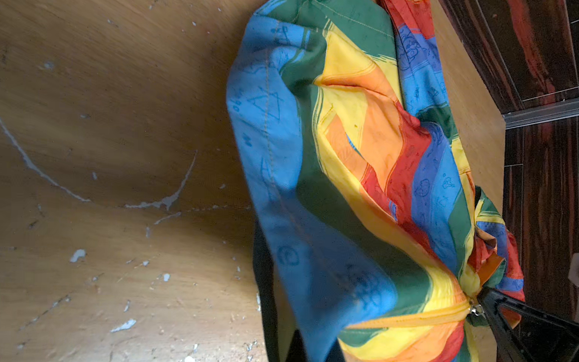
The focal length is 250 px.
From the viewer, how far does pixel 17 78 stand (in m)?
0.141

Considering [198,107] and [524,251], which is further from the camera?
[524,251]

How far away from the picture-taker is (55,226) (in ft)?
0.464

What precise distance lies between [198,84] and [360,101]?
0.140 metres

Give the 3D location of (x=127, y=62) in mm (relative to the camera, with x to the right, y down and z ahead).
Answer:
(-96, -66, 168)

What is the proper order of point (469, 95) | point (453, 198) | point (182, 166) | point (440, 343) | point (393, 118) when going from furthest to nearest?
point (469, 95) → point (453, 198) → point (393, 118) → point (440, 343) → point (182, 166)

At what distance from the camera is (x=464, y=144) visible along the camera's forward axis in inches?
19.31

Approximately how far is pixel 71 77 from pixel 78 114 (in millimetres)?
19

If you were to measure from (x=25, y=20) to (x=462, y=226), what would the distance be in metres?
0.413

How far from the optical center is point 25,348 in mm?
130

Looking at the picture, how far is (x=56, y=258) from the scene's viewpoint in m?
0.140

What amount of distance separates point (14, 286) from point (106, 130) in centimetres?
8.3

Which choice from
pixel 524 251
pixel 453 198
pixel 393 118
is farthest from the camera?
pixel 524 251

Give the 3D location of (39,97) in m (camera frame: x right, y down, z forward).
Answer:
(-0.125, -0.039, 0.144)

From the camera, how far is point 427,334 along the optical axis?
0.192 m

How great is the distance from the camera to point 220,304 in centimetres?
18.5

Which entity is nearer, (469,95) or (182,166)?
(182,166)

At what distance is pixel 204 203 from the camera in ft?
0.609

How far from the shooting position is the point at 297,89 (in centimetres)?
20.4

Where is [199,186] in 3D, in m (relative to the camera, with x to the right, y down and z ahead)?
(-0.062, 0.005, 0.185)

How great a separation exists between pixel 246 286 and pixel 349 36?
0.822 feet

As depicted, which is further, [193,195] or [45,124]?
[193,195]

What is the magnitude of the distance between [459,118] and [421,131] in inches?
9.97
